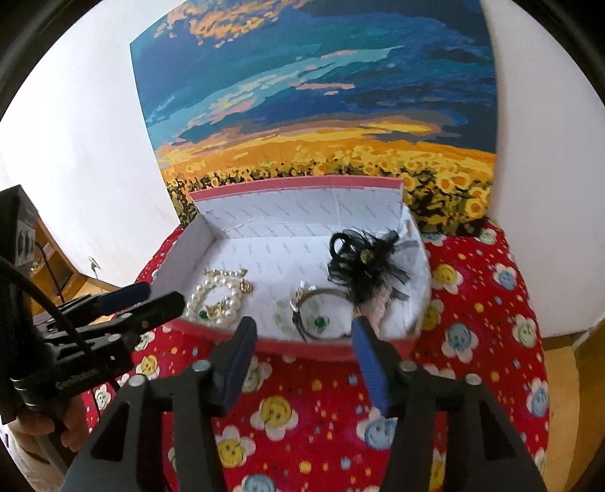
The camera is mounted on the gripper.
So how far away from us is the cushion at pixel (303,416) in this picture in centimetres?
15.7 centimetres.
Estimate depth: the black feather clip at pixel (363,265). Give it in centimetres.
20.5 centimetres.
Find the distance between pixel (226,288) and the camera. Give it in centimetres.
26.7 centimetres.
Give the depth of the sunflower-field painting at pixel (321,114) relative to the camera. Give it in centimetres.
21.8 centimetres.
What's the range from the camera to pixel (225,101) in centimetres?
22.8 centimetres.
